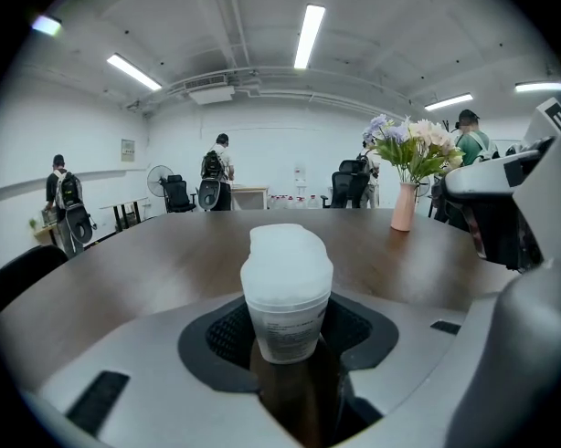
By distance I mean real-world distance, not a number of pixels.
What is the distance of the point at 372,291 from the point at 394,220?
0.912 feet

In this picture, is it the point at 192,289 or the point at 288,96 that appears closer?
the point at 192,289

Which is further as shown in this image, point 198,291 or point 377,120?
point 377,120

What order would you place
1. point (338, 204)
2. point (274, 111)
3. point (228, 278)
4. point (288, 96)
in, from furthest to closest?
1. point (274, 111)
2. point (288, 96)
3. point (338, 204)
4. point (228, 278)

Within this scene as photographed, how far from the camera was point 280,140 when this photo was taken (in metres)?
2.83

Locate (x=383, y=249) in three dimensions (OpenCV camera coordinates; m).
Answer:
(0.194, 0.049, 0.222)

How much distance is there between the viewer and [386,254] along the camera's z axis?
0.676 feet

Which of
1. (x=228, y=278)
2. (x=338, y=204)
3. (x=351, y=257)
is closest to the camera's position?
(x=228, y=278)

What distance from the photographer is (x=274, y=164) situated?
9.752 ft

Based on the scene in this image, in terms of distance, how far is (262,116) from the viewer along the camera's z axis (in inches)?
104.27

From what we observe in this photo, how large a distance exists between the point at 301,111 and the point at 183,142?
9.634 feet

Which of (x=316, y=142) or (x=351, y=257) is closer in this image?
(x=351, y=257)

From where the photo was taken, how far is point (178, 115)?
2.45 m

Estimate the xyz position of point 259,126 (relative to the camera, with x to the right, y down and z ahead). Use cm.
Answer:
(-50.0, -220.8, 271.5)

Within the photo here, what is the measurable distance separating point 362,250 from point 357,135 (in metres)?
3.90

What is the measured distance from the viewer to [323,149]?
291.1 centimetres

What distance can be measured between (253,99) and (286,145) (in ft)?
4.53

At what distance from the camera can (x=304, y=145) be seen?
2.87 metres

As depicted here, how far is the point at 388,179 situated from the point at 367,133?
4076 mm

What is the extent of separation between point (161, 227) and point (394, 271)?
594 mm

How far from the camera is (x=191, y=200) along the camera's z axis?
294.7 centimetres

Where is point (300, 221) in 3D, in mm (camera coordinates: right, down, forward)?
(57, -8, 400)

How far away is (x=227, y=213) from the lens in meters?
0.51
